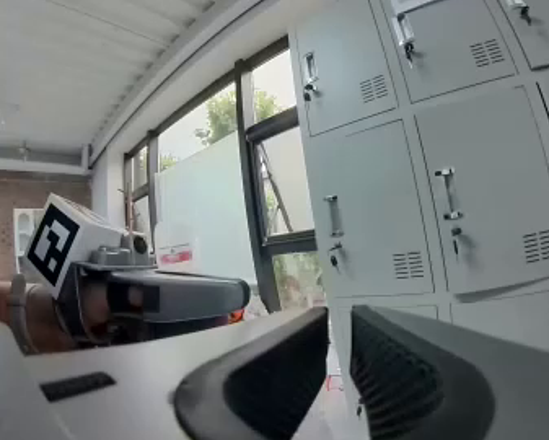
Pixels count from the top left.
point-to-point distance the point at [326, 217]–the lockers near [481, 170]: 0.40 metres
the point at [248, 176] depth (from camera): 1.91 metres
the lockers near [481, 170] camera depth: 0.39 metres
viewer distance to the point at [326, 217]: 0.65 metres
the point at [139, 162] depth: 3.84 metres
depth difference (the point at [173, 98] farther than the point at [541, 126]): 2.39 metres
the point at [541, 126]–the point at [173, 98] distance: 3.19 metres
